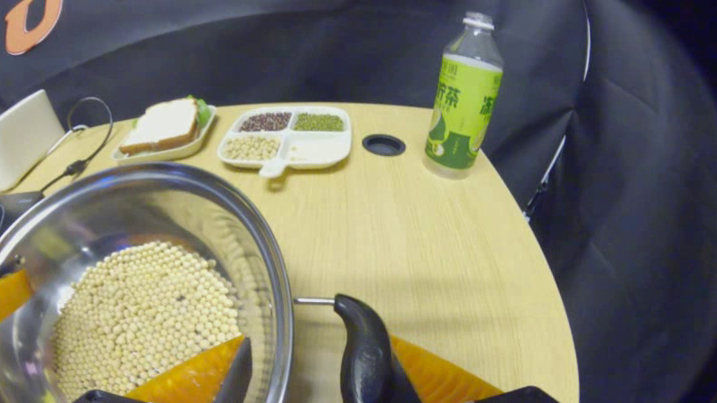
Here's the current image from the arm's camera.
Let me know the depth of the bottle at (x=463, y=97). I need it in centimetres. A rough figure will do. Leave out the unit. 26
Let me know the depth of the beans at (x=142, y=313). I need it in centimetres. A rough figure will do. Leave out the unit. 16
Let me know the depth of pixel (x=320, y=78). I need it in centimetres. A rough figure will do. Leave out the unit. 57
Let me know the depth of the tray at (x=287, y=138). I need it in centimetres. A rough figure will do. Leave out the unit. 35
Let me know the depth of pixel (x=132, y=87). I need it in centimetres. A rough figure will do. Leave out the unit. 49
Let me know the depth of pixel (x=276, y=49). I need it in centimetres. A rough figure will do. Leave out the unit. 51
